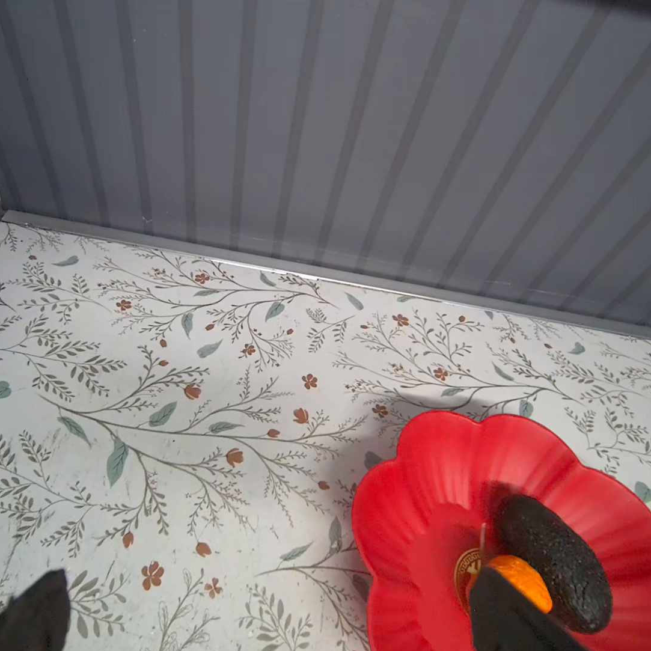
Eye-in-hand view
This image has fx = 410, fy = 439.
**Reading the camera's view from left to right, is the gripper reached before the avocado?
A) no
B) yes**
B

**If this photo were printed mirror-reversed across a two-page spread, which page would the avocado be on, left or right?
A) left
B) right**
A

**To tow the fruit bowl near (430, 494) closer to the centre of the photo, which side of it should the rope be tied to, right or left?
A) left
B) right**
A

